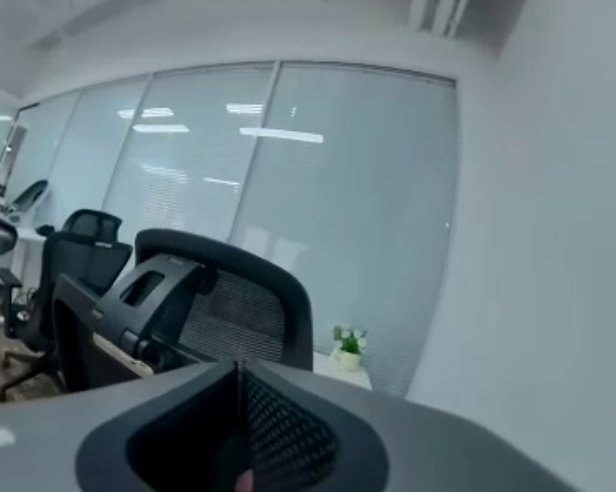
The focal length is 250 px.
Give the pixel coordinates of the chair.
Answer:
(212,280)

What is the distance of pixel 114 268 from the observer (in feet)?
3.47

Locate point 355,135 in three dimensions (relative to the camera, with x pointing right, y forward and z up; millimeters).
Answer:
(259, 1263, 563)

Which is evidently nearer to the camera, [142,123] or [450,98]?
[450,98]

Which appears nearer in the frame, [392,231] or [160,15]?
[392,231]

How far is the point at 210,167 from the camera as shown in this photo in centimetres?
133.2

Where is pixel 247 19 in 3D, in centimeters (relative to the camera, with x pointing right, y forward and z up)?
(-34.8, 144.1, 167.9)

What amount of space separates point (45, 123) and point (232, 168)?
2568 millimetres

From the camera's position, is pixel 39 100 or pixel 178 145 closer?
pixel 178 145

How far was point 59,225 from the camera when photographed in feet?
4.66

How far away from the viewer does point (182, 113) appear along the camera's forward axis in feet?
4.61

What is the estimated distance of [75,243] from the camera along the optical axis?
2.637 ft

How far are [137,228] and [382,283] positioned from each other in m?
1.44

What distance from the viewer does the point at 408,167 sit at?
1.22 m

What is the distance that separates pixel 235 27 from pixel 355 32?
863 millimetres

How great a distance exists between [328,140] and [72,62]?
3.28m

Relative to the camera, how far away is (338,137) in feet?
4.17

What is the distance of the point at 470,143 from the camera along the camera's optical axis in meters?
1.17
